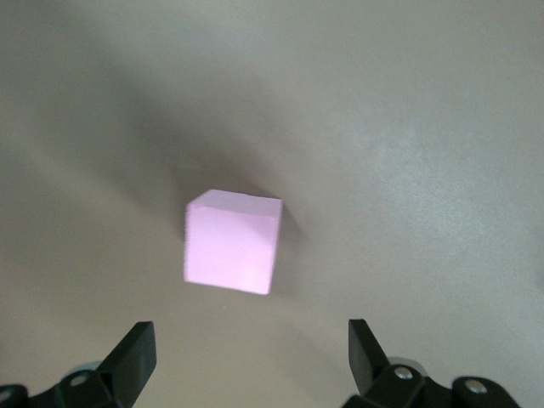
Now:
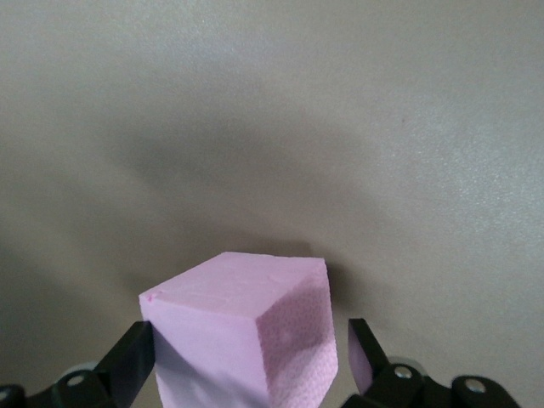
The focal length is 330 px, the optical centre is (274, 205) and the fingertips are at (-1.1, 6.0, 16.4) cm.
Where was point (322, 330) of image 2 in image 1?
[273, 242]
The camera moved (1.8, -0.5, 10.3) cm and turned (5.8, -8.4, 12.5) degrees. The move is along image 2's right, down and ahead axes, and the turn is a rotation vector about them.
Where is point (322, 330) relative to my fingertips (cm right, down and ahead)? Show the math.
In image 1: (273, 242)
Lens distortion: small
Without the rotation = (273, 242) rotated by (-5.8, 8.4, -12.5) degrees = (334, 271)
Shift in y = 271 - 330 = -59 px
Pixels from centre = 271 - 205 = 66 px
Depth = (focal length · move down - pixels from centre · move ahead) / shift = (330 · (-0.5) - 66 · 10.3) / (-59) = (-165 - 679.8) / (-59) = -844.8 / (-59) = 14.3 cm
Right of the camera = (x - centre x) · depth / focal length = (322 - 274) · 14.3 / 330 = 2.1 cm
Down from the camera = (y - centre y) · depth / focal length = (330 - 205) · 14.3 / 330 = 5.4 cm
Offset = (right, down, depth) - fingertips = (2.1, 5.4, 14.3) - (-1.1, 6.0, 16.4) = (3.2, -0.6, -2.1) cm
Between the fingers? maybe
